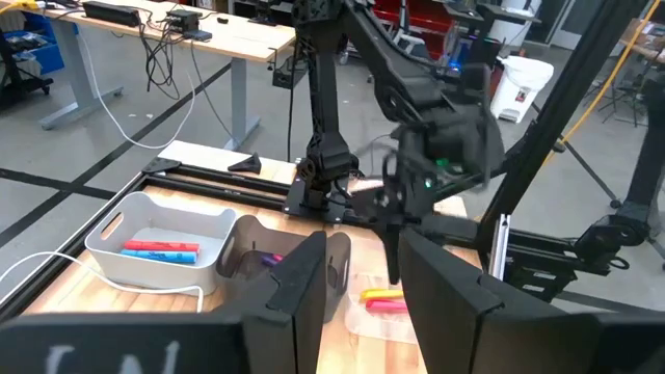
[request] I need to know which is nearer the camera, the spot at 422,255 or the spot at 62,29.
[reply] the spot at 422,255
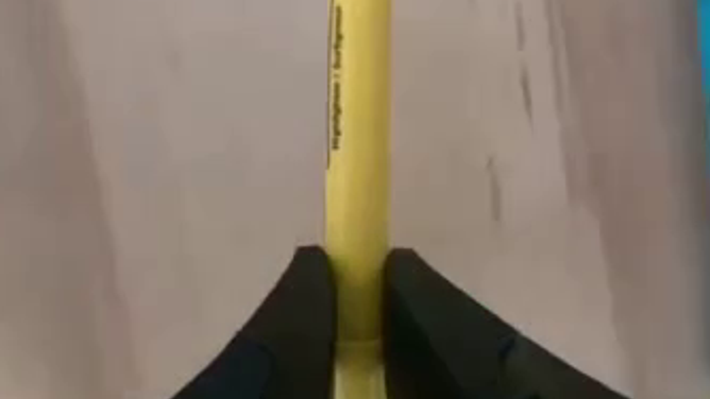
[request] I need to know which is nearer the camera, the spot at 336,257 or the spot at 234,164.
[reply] the spot at 336,257
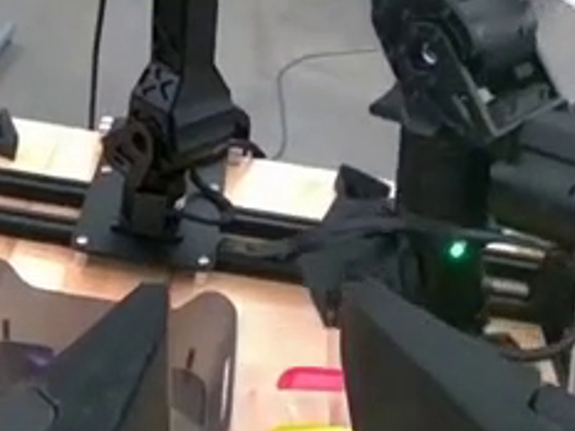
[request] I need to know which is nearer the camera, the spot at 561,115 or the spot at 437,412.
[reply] the spot at 437,412
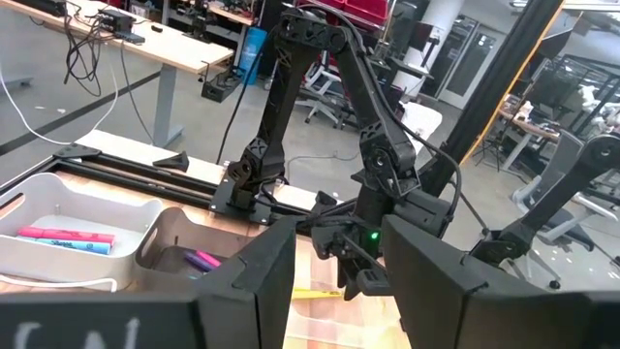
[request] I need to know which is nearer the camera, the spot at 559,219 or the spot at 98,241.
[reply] the spot at 98,241
